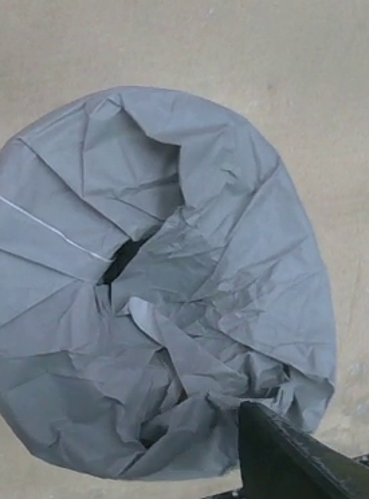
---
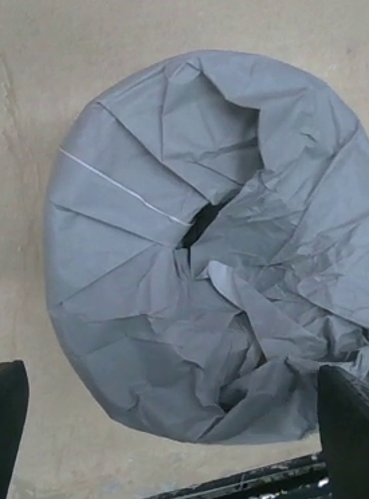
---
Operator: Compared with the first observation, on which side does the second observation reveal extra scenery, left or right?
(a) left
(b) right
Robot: (a)
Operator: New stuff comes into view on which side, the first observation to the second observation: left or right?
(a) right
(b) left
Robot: (b)
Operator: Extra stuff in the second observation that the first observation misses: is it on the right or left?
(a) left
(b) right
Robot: (a)
